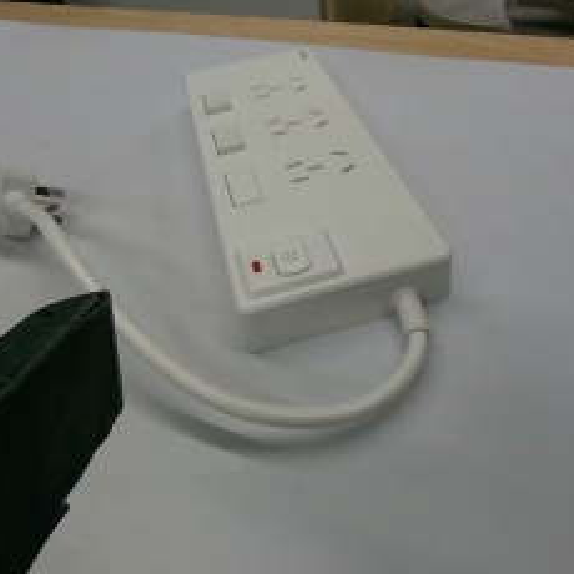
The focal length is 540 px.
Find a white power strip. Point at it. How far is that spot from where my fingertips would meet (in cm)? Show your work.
Where the fingertips would meet: pixel (361, 305), depth ≈ 11.2 cm
White power strip: pixel (333, 240), depth ≈ 22.1 cm
Ahead = object depth − fingertip depth = 22.1 − 11.2 = 10.9 cm
Right of the fingertips ≈ -0.3 cm
Down from the fingertips ≈ -2.0 cm
Straight-line distance = √(ahead² + right² + down²) = √(10.9² + (-0.3)² + (-2.0)²) = 11.1 cm
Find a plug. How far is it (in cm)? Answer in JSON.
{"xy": [6, 178], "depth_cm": 25.5}
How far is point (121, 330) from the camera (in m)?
0.189
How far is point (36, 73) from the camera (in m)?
0.429
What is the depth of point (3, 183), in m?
0.255
